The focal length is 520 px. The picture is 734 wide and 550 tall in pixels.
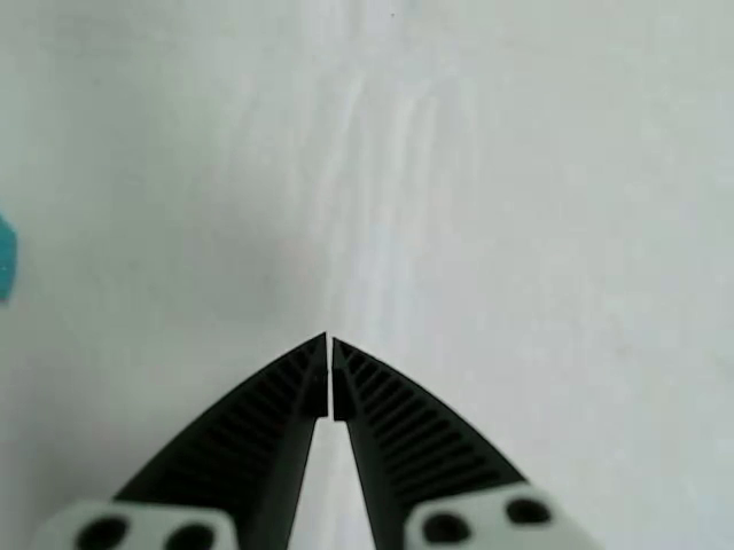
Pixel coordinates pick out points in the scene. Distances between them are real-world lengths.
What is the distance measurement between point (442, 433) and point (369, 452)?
1.4 centimetres

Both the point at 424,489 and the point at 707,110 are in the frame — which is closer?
the point at 424,489

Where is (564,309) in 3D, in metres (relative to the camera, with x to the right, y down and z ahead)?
(0.062, 0.011, 0.164)

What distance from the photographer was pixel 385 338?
0.555 feet

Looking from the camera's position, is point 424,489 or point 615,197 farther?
point 615,197

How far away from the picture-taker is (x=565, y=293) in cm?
16.3

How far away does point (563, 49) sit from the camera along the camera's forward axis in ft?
0.534

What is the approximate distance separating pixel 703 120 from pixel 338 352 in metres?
0.132

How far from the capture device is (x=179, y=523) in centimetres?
7.3

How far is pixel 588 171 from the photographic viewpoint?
16.2 centimetres

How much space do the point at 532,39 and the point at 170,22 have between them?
12.0 cm

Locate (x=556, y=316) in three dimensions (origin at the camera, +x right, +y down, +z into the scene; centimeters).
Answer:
(6.0, 1.3, 16.4)

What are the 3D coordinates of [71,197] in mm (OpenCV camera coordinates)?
(-103, -27, 182)

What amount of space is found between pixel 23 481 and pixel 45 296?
0.225 feet

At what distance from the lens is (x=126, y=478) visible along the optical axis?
184mm

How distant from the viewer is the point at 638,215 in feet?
0.529

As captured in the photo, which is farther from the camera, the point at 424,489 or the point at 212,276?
the point at 212,276

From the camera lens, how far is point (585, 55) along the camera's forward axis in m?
0.162

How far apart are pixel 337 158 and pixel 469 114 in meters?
0.045

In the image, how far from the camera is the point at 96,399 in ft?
0.602

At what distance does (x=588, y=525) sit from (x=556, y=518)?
10.7cm
